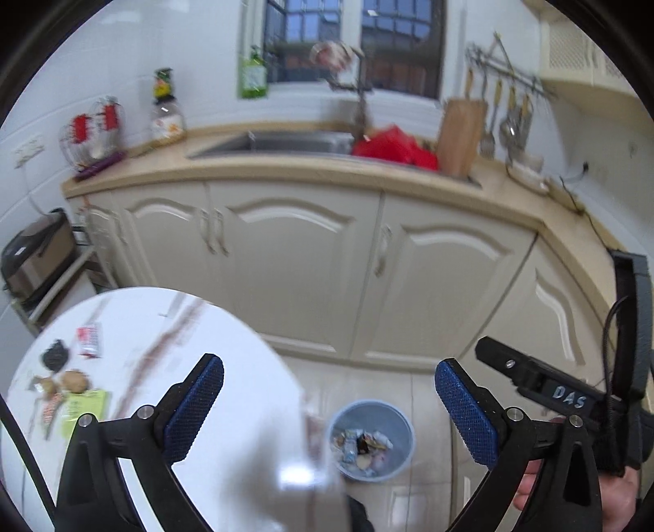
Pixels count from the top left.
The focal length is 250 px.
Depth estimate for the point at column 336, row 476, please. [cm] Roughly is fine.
The point at column 336, row 476 sits about 20 cm away.
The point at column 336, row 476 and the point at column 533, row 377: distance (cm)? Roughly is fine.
Just about 19 cm.
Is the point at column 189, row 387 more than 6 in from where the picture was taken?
No.
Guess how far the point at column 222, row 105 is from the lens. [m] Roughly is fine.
The depth is 0.92 m.
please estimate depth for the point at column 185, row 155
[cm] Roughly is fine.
I'd say 68 cm.
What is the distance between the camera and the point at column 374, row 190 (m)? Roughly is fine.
About 0.56 m from the camera.
